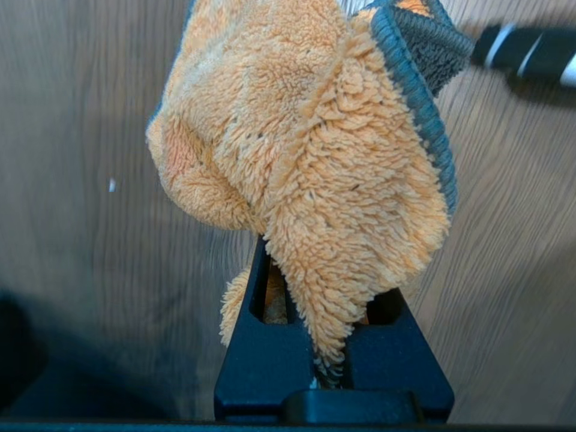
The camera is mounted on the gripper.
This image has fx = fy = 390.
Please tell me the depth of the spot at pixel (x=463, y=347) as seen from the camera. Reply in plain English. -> About 19.4 in from the camera.
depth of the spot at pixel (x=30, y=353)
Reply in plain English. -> Approximately 18.8 in.
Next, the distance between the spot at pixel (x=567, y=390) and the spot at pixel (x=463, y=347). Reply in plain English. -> Somewhere around 7.0 in.
